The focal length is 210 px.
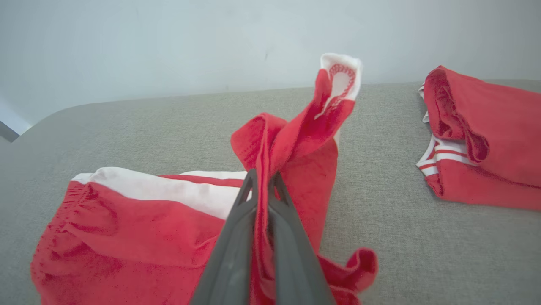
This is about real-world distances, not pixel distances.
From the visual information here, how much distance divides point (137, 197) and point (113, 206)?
2.0cm

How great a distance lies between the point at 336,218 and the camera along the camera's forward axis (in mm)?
180

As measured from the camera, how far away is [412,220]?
0.168m

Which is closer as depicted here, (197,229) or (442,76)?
(197,229)

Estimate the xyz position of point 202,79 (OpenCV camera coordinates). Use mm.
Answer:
(-175, -225, 527)

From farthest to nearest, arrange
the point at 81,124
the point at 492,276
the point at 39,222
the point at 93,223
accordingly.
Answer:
the point at 81,124 → the point at 39,222 → the point at 93,223 → the point at 492,276

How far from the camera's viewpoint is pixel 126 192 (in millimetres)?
192

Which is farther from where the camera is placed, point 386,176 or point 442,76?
point 442,76

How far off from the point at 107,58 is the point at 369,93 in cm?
63.3

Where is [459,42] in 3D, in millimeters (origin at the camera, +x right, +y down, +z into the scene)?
(350, -235, 371)

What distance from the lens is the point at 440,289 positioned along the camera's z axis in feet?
0.447

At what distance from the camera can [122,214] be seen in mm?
177

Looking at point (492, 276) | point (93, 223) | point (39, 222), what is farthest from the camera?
point (39, 222)

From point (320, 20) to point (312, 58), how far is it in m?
0.070

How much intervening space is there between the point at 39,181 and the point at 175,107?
21.3 centimetres

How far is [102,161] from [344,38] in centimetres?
46.3

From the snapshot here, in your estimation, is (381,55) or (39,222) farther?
(381,55)

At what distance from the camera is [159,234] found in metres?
0.170

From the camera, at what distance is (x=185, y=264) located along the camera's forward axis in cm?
15.7

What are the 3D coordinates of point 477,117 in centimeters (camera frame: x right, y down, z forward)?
(18.4, -4.6, 17.9)

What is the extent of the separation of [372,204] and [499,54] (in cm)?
46.3

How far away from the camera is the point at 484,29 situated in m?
0.347

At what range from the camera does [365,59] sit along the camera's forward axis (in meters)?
0.425
